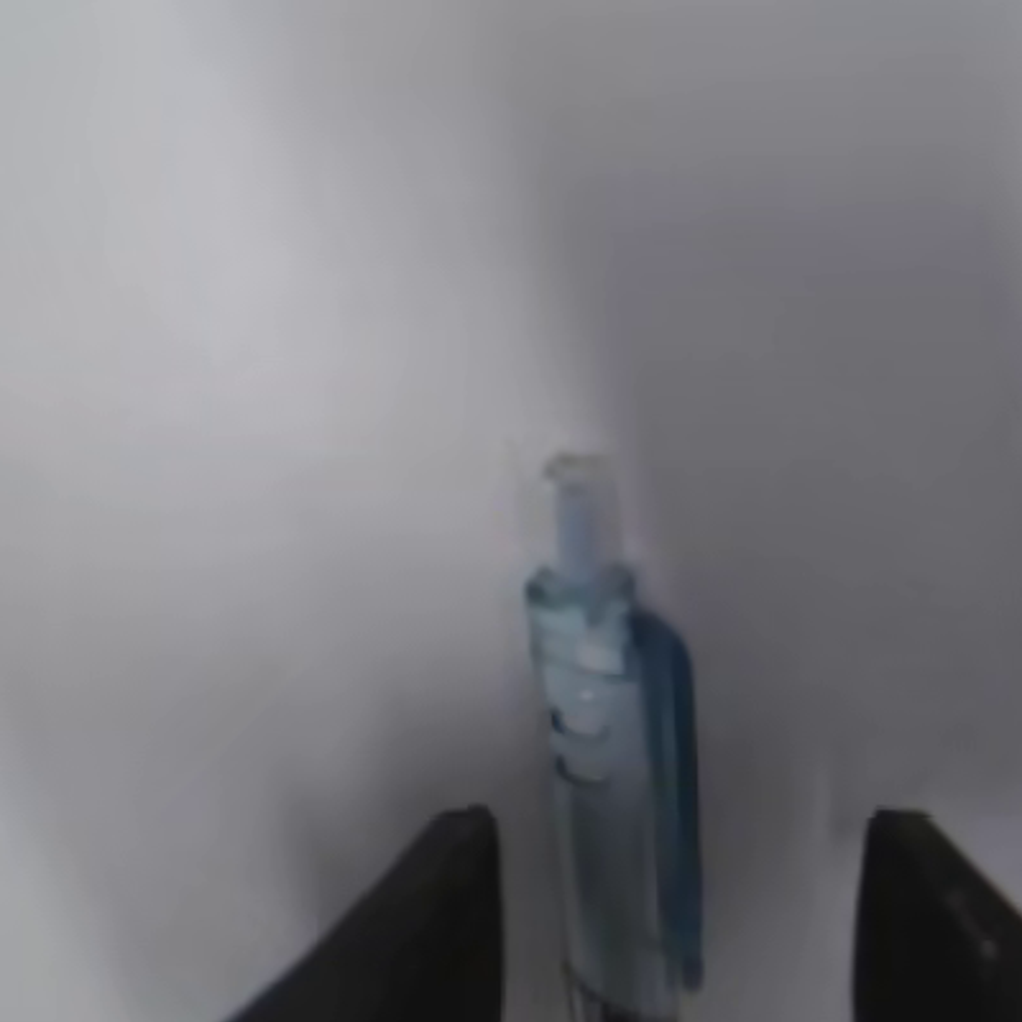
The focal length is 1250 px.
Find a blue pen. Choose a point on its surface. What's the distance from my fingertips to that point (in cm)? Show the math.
Where the fingertips would meet: pixel (680, 940), depth ≈ 12.0 cm
Blue pen: pixel (614, 670), depth ≈ 11.8 cm
Forward = object depth − fingertip depth = 11.8 − 12.0 = -0.2 cm
Right of the fingertips ≈ -0.6 cm
Down from the fingertips ≈ -2.6 cm
Distance = √(forward² + right² + down²) = √((-0.2)² + (-0.6)² + (-2.6)²) = 2.7 cm
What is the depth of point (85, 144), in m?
0.10
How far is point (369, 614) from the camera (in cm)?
12.1
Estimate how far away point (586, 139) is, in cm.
10.8
